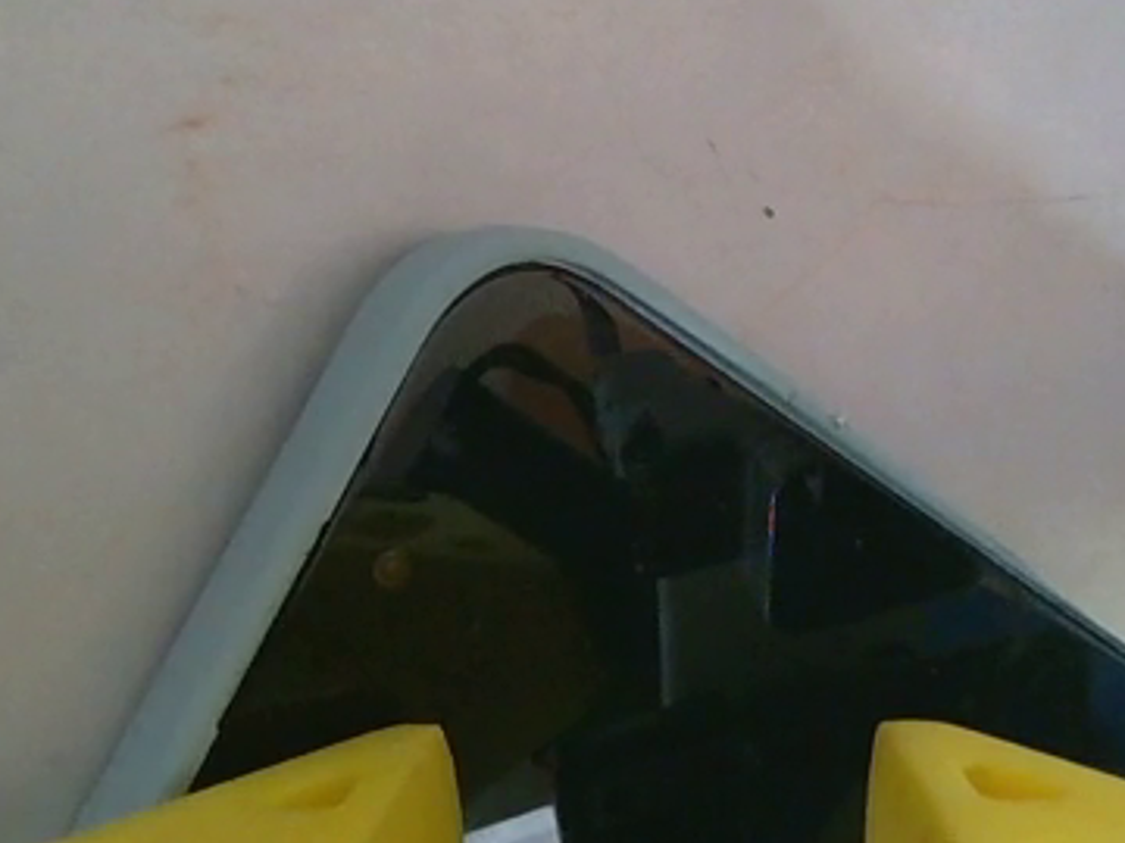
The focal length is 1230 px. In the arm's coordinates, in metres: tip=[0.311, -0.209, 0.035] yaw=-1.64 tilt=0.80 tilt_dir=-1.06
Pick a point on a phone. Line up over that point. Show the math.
Phone: at (551, 526)
Going straight down, the gripper lands at: (544, 735)
Offset right in the picture ≈ 0.000 m
Offset up in the picture ≈ 0.018 m
Picture right, in the arm's axes = (cos(yaw), sin(yaw)) = (cos(-1.64), sin(-1.64)) = (-0.069, -0.998)
Picture up, in the arm's axes = (-sin(yaw), cos(yaw)) = (0.998, -0.069)
Move = offset right × picture right + offset up × picture up = 0.000 × (-0.069, -0.998) + 0.018 × (0.998, -0.069) = (0.018, -0.001) m
Target = tip + move = (0.311, -0.209) + (0.018, -0.001) = (0.329, -0.210) m
Length of the move = √(0.018² + (-0.001)²) = 0.018 m
Lined up before the move (within 0.02 m)? 0.018 < 0.02, so yes
